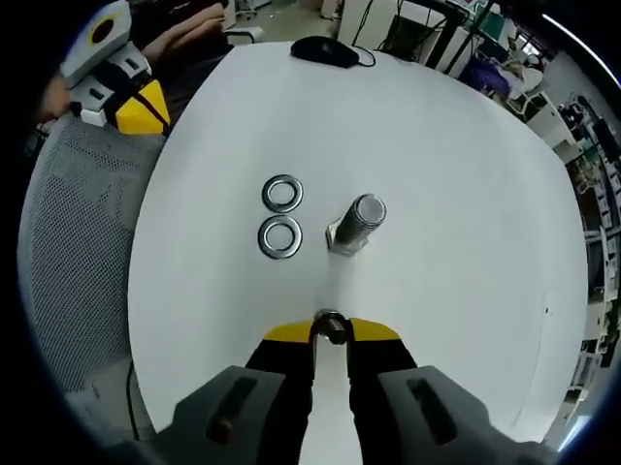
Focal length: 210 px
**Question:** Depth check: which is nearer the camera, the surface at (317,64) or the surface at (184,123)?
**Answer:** the surface at (184,123)

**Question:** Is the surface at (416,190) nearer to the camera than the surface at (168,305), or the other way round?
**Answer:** the surface at (168,305)

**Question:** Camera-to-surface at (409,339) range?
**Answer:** 150 mm

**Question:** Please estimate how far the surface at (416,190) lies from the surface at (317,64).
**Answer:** 246 mm

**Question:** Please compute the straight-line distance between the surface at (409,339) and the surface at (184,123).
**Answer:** 344 mm

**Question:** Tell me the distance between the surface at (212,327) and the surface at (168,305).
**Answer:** 50 mm

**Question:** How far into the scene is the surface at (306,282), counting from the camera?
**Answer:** 156 mm

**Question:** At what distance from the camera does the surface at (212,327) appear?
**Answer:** 136 mm

